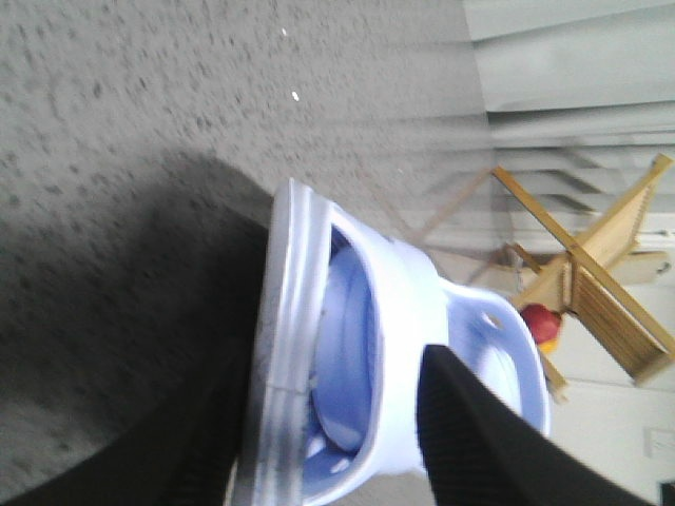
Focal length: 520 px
Depth-wise, which is further back, the spot at pixel 301,216 or the spot at pixel 572,148?
Answer: The spot at pixel 572,148.
Which lies at the greater depth: the spot at pixel 537,19 or the spot at pixel 167,167?
Answer: The spot at pixel 537,19.
What's the straight distance from the spot at pixel 159,18 over to the spot at pixel 118,81? Report lengths in metres.
Answer: 0.028m.
What's the distance from my viewpoint to the spot at pixel 118,81? Report lengths in metres.
Answer: 0.147m.
Estimate how far from the lens the spot at pixel 159,18 is. Report lengths in metres.
Answer: 0.161m.
